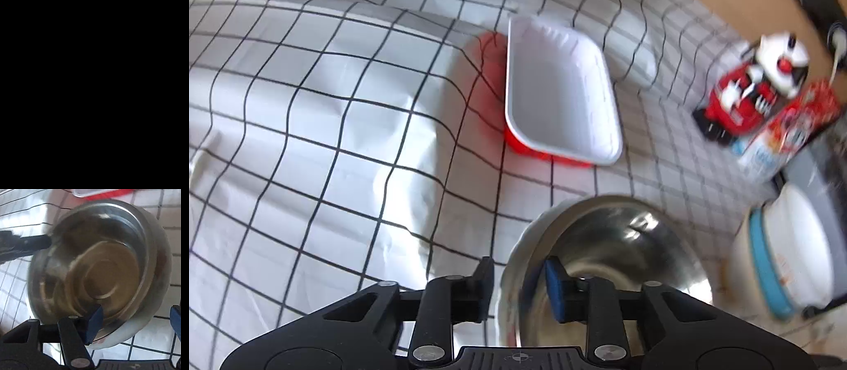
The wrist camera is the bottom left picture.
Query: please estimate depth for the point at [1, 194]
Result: Somewhere near 0.504 metres.
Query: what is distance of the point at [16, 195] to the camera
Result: It's 0.440 metres away.
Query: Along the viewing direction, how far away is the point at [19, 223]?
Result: Close to 0.413 metres.
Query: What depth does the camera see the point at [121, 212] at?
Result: 0.162 metres from the camera.
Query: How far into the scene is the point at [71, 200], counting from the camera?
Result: Maybe 0.337 metres.
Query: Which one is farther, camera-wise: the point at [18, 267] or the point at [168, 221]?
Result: The more distant is the point at [18, 267].
